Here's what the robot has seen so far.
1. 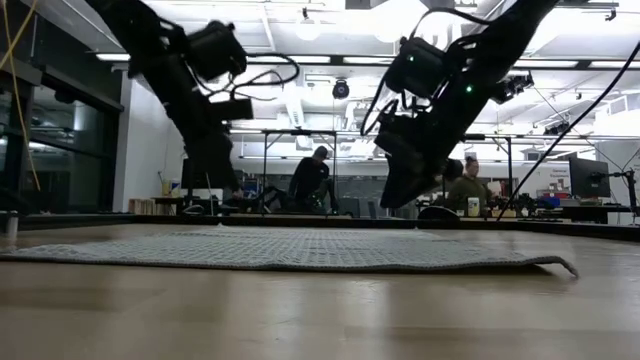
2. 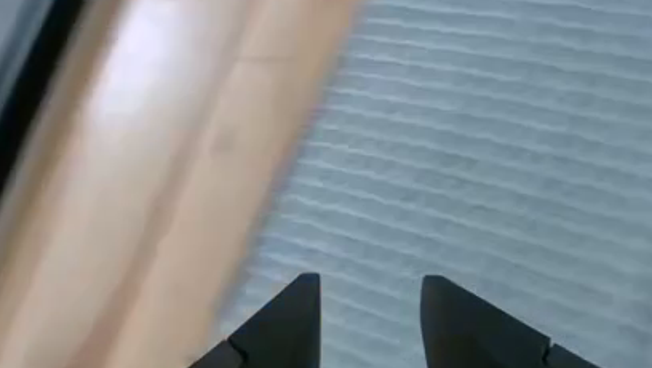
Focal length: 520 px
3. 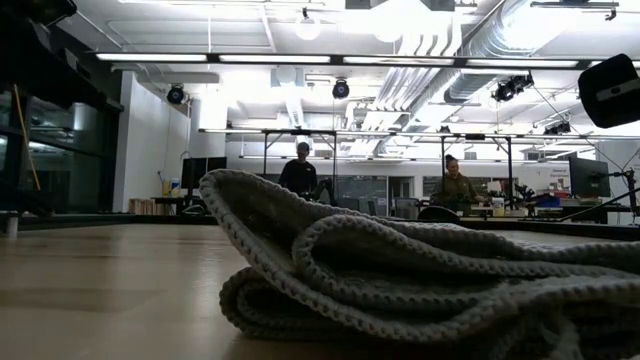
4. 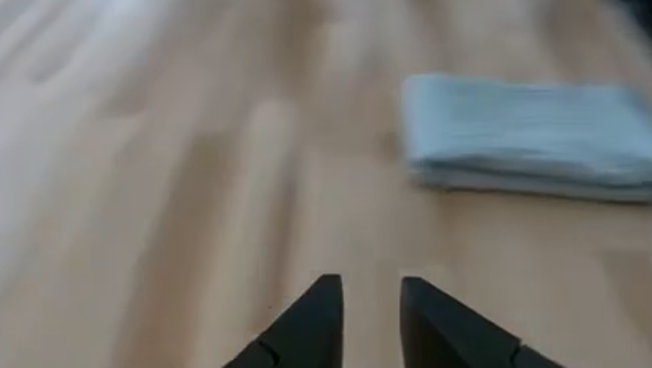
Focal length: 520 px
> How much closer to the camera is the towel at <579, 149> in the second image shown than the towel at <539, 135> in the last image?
196 mm
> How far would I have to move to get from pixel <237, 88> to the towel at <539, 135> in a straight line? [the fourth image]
244 mm
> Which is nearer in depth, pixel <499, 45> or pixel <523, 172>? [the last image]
pixel <523, 172>
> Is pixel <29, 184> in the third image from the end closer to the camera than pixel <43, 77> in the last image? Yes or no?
yes
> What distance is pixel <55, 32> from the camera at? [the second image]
270 mm
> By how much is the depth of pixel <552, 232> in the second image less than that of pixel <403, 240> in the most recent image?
152 mm
